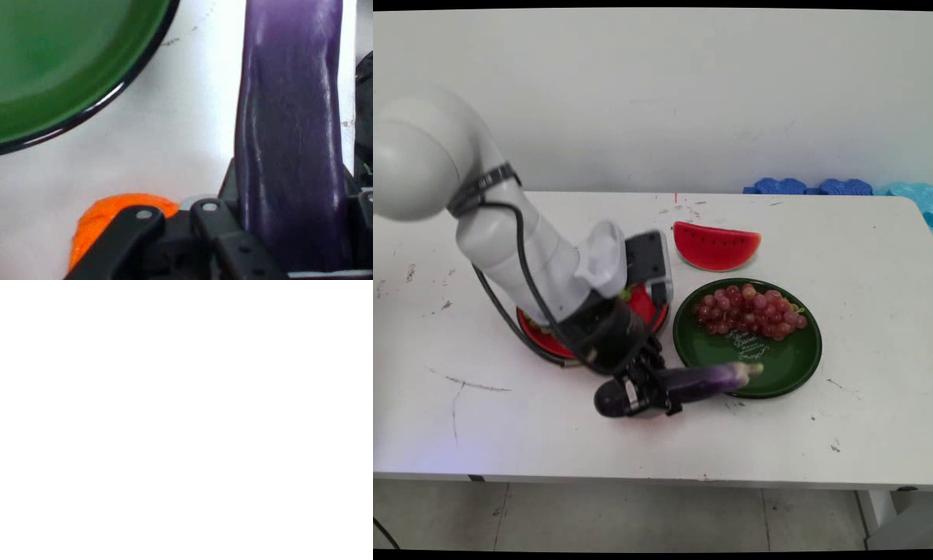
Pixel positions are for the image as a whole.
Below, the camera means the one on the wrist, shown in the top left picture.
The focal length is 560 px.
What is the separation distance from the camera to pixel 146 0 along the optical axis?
0.29 meters

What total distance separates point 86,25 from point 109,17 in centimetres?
1.3

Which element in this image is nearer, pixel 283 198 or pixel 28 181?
pixel 283 198

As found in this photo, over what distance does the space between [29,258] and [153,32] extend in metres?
0.13

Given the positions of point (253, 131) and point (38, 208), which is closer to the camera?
point (253, 131)

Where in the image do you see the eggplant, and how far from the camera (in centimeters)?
[293,132], 15.8 centimeters

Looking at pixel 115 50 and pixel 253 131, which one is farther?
pixel 115 50

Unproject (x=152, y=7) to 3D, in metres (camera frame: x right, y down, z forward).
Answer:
(-0.018, -0.068, 0.286)

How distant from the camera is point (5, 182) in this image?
0.952ft

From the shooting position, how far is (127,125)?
304 millimetres

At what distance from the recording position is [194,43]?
1.042 ft

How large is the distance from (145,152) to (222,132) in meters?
0.04

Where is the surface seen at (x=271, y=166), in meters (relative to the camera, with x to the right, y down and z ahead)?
(0.024, 0.008, 0.156)

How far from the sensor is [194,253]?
147 millimetres

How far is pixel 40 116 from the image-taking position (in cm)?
27.1

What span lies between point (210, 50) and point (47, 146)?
106 mm

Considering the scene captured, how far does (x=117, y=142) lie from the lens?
301 mm

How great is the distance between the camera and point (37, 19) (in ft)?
0.98
